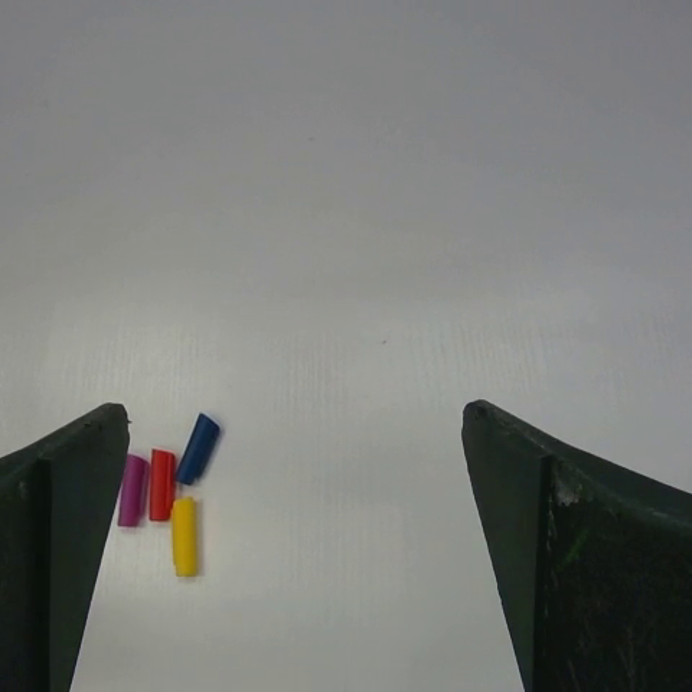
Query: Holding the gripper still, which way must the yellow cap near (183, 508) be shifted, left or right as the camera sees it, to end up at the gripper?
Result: Right
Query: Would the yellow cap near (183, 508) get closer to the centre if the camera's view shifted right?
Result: No
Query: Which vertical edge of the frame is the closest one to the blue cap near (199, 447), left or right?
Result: Left
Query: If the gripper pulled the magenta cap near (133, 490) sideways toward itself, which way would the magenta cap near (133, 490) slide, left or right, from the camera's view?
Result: Right
